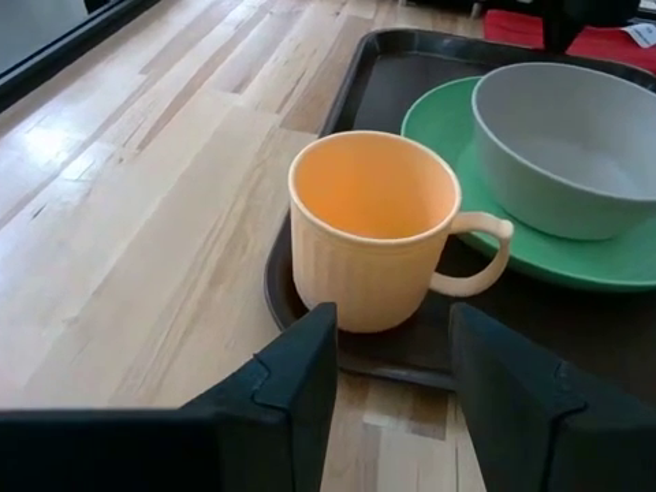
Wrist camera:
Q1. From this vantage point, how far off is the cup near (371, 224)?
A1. Estimated at 0.282 m.

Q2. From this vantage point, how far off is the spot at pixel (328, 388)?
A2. Estimated at 0.091 m.

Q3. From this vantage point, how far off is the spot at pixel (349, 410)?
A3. Estimated at 0.236 m.

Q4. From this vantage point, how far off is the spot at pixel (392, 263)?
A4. Estimated at 0.203 m.

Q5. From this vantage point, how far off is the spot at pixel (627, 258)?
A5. Estimated at 0.298 m.

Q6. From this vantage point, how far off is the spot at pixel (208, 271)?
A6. Estimated at 0.298 m.

